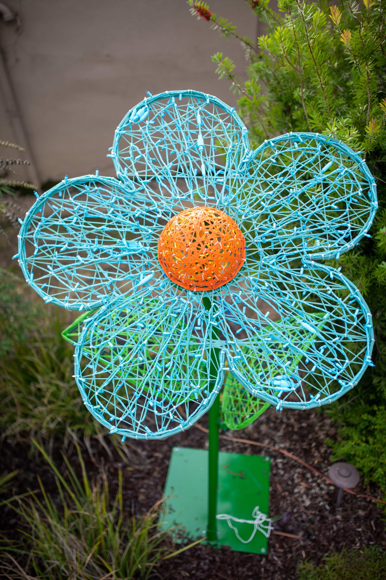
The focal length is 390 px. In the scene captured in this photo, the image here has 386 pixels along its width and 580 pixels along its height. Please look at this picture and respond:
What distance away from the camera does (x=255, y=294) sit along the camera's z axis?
37.5 inches

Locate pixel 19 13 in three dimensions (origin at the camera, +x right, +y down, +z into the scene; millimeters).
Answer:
(-1490, -2369, 3377)

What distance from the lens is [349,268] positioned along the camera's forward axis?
1369 millimetres

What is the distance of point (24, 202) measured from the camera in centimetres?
411

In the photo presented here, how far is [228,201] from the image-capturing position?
101cm

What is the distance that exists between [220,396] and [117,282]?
1.94m

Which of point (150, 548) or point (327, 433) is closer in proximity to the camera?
point (150, 548)

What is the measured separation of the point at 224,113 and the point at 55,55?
322 cm

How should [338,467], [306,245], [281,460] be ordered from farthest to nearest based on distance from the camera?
[281,460], [338,467], [306,245]

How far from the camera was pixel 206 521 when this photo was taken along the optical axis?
170 centimetres

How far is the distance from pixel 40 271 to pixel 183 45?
219cm

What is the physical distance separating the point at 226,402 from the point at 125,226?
29.8 inches

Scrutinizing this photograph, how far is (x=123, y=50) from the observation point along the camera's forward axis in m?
3.38

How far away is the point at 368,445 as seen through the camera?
1.60 m

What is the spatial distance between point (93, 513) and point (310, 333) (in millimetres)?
1156

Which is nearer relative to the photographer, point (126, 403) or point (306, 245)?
point (306, 245)

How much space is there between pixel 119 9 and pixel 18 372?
2931mm

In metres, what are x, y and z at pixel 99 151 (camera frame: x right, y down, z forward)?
(-0.93, -1.37, 3.92)

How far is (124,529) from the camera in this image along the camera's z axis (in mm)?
1647

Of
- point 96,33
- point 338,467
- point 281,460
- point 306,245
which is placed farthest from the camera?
point 96,33

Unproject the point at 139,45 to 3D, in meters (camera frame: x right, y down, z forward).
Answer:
(-0.45, -2.05, 3.32)

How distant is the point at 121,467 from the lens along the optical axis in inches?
77.5
